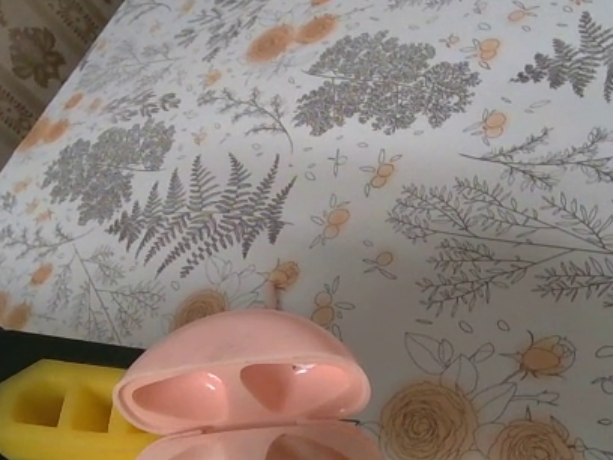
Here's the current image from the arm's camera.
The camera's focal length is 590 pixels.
Which lies at the greater depth: the surface at (x=27, y=205) or the surface at (x=143, y=343)?

The more distant is the surface at (x=27, y=205).

The surface at (x=498, y=0) is how far from the camera (cm)?

37.3 cm, roughly.

How far away does the surface at (x=455, y=51) sit from the point where this was shot (cm)?

It's 36.4 cm away.

What's the z-distance of the surface at (x=122, y=239) from the camera (cm)?

The surface at (x=122, y=239) sits about 41.3 cm away.

How far does the camera sit from the surface at (x=538, y=257) (cm)?

The camera is 26.4 cm from the surface at (x=538, y=257).

What's the depth of the surface at (x=564, y=121) in this frame (cm)?

Approximately 30.0 cm.

Can you measure the surface at (x=27, y=205) to the surface at (x=143, y=343) (cm)?

Estimated: 24.3 cm.

